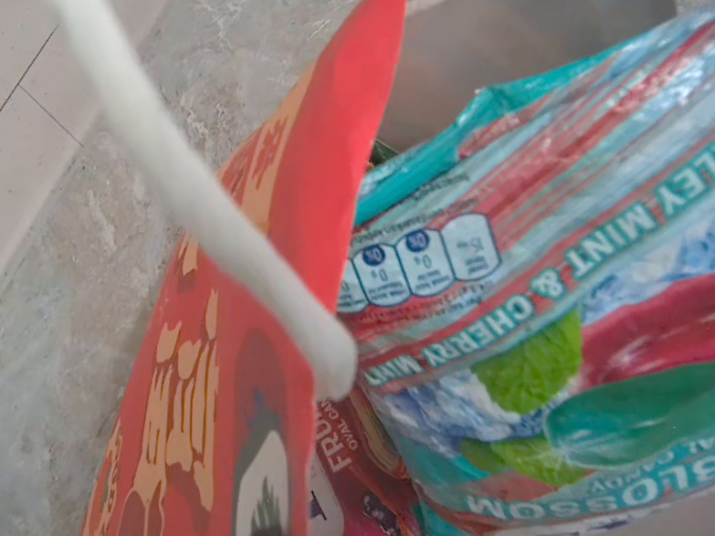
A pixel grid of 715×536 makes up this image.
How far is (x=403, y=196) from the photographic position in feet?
0.475

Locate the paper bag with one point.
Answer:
(185, 432)

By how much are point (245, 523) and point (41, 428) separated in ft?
1.323

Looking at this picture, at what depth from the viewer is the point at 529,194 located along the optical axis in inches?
5.38

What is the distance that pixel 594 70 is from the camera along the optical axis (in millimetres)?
129

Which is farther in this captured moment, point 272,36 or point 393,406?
point 272,36

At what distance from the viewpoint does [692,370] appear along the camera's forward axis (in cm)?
15.1

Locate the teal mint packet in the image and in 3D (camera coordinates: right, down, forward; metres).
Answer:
(612,243), at (0.052, -0.005, 0.137)

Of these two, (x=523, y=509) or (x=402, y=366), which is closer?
(x=402, y=366)

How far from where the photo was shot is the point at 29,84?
1.707 ft

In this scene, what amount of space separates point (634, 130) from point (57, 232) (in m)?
0.503

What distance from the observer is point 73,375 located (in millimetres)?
437

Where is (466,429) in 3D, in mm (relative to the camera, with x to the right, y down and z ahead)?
(26, 38, 167)

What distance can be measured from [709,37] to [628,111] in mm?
19

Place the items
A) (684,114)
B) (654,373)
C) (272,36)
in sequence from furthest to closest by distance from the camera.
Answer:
(272,36) > (654,373) > (684,114)

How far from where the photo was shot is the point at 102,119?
1.862 feet

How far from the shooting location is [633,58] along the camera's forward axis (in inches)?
5.01

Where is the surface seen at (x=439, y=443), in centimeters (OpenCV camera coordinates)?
(2.0, 4.3, 17.3)

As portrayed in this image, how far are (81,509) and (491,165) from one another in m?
0.366
